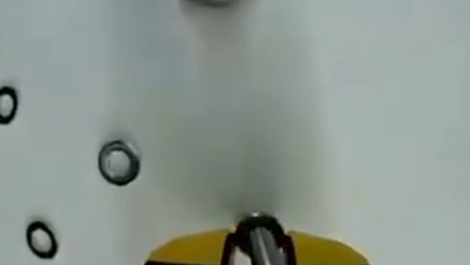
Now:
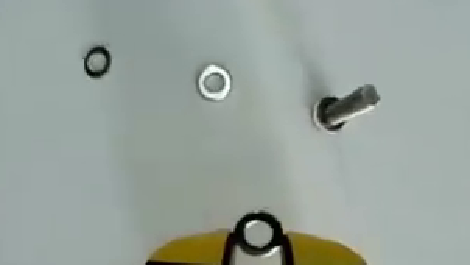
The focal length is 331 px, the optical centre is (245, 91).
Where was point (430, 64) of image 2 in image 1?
[419, 174]
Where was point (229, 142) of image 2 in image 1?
[129, 237]
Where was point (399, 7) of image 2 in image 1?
[395, 88]
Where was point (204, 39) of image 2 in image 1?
[118, 102]
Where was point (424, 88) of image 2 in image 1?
[402, 205]
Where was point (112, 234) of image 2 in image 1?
out of view
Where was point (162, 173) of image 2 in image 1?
[56, 249]
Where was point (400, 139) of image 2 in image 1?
out of view
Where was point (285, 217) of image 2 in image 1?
out of view
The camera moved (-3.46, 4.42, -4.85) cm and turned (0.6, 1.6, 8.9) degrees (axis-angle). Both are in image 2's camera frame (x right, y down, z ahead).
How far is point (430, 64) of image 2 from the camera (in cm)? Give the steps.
Same point in image 1: (419, 174)
Lens distortion: too large to triangulate
Estimated depth ≈ 18.6 cm
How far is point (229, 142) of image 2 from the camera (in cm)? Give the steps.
Same point in image 1: (129, 237)
Lens distortion: too large to triangulate
Estimated depth ≈ 17.3 cm
